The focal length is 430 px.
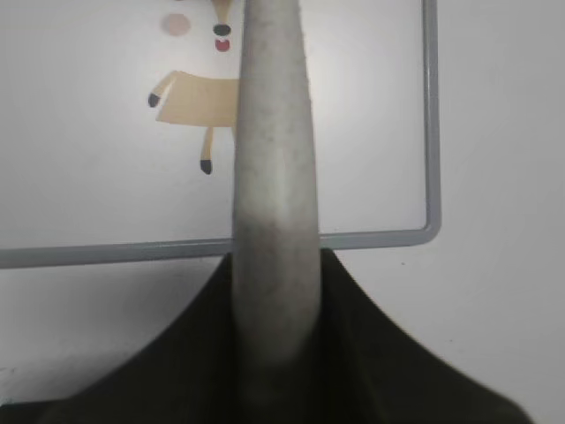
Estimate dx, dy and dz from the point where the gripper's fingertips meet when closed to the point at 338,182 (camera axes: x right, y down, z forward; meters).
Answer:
(0.028, -0.032, 0.092)

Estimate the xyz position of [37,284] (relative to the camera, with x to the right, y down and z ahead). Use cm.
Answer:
(-11.3, 4.1, 19.9)

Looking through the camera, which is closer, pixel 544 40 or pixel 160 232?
pixel 160 232

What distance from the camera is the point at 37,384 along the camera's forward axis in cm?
19.8

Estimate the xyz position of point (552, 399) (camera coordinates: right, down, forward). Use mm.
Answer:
(141, 107, 229)

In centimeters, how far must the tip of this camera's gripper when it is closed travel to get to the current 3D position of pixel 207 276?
9.7

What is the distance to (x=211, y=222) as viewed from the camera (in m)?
0.205

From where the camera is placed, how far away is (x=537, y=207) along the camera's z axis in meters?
0.230

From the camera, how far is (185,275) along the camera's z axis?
0.208 meters

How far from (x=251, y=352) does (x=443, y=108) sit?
0.184 metres

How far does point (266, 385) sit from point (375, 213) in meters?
0.145

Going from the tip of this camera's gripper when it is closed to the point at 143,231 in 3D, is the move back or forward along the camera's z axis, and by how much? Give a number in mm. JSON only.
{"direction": "forward", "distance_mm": 79}

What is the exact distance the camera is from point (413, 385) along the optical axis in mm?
63

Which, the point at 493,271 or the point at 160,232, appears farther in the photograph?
the point at 493,271

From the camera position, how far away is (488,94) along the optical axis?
0.229m

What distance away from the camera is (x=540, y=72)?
9.15 inches

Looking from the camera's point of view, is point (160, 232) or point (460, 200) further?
point (460, 200)

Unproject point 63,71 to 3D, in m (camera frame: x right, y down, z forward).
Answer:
(-0.100, -0.057, 0.199)

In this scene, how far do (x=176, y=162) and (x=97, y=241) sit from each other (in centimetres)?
5.0

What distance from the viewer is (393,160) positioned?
218 mm

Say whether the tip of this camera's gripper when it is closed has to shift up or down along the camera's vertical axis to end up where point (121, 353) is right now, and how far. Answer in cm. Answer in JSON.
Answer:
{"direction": "down", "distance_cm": 4.8}

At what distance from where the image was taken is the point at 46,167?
0.196m

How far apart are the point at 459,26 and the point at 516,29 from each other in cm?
3.2

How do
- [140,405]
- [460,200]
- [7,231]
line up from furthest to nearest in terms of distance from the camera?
[460,200] → [7,231] → [140,405]

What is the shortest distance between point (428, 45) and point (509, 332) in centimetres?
15.4

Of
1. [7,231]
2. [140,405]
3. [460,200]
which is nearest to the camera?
[140,405]

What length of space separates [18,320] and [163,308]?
0.209 ft
